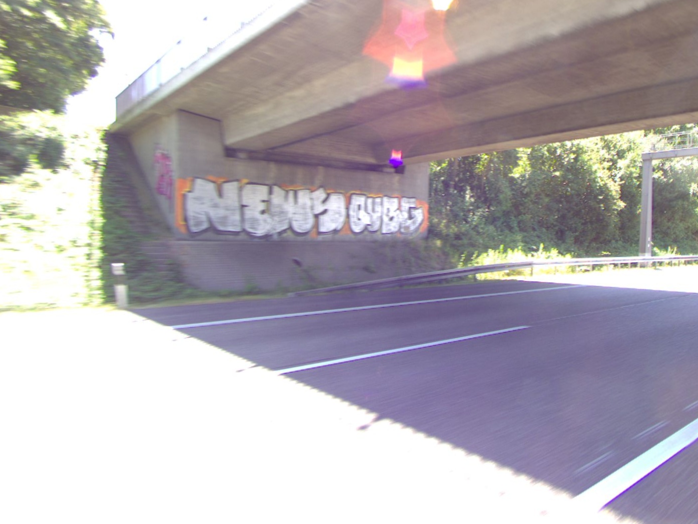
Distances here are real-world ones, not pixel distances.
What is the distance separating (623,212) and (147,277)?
35.3 m

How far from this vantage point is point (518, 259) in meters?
23.9

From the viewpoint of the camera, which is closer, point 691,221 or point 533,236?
point 533,236

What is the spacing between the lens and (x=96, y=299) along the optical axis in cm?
1316

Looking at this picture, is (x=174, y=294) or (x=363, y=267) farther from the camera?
(x=363, y=267)

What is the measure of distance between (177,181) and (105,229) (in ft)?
10.8

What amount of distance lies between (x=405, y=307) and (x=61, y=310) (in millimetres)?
7316

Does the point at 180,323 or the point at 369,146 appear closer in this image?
the point at 180,323

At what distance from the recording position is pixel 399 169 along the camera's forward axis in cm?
2597

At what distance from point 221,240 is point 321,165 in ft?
20.2

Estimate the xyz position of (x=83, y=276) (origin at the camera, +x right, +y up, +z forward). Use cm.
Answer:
(-719, -38, 1402)

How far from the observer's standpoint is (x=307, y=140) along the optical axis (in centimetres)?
2228

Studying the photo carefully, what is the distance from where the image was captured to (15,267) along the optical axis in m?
13.1

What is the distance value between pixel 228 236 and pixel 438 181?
1746 centimetres

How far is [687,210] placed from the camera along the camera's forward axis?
145 feet

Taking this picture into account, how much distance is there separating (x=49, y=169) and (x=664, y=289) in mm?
21948

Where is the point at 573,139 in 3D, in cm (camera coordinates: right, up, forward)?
(1482, 778, 3152)

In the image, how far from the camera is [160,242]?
56.8 feet

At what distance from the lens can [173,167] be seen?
1911cm

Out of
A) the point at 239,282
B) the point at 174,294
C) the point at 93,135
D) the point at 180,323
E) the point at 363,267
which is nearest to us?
the point at 180,323

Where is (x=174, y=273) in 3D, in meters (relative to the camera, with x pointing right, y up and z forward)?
(-5.45, -0.34, 16.04)

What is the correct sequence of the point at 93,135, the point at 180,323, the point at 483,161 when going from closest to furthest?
the point at 180,323 < the point at 93,135 < the point at 483,161

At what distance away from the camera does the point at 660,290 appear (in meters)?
14.6
